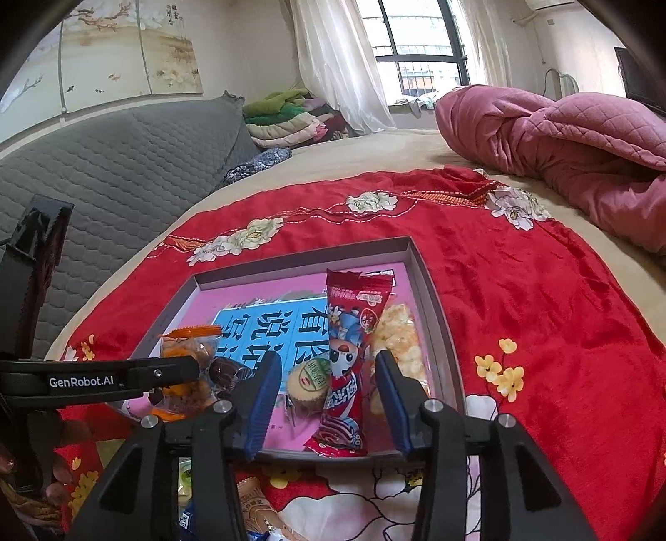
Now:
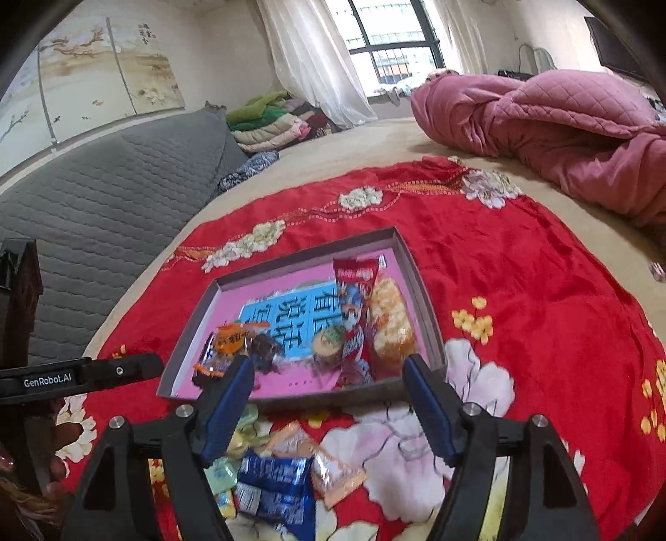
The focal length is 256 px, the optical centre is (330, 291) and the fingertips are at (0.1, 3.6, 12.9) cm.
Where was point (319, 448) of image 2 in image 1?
[278, 520]
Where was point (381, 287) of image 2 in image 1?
[390, 316]
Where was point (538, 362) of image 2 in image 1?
[574, 431]
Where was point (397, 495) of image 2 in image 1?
out of view
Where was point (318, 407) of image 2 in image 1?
[286, 464]
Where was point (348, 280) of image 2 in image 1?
[345, 303]
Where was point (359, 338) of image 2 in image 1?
[350, 390]
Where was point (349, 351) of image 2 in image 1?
[334, 403]
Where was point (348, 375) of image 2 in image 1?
[329, 432]
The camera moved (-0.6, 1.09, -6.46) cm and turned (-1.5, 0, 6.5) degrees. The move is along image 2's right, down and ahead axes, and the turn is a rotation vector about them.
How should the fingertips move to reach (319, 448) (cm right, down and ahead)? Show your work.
In image 1: (278, 520)
Lens distortion: too large to triangulate
Depth by eye ≈ 16.5 cm
Right of the camera ≈ -0.8 cm
Down from the camera ≈ 11.7 cm
Offset = (right, down, depth) - fingertips = (-0.8, 11.7, 16.5) - (0.1, 3.6, 12.9) = (-0.9, 8.1, 3.6) cm
Between the fingers? no
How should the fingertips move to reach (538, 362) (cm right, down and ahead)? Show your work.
In image 1: (574, 431)
Lens distortion: too large to triangulate
Depth by eye ≈ 15.3 cm
Right of the camera ≈ 17.3 cm
Down from the camera ≈ 5.9 cm
Offset = (right, down, depth) - fingertips = (17.3, 5.9, 15.3) - (0.1, 3.6, 12.9) = (17.2, 2.3, 2.4) cm
Between the fingers? no
